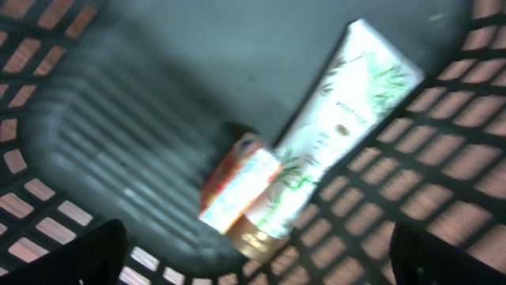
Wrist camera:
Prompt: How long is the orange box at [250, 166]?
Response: 73 mm

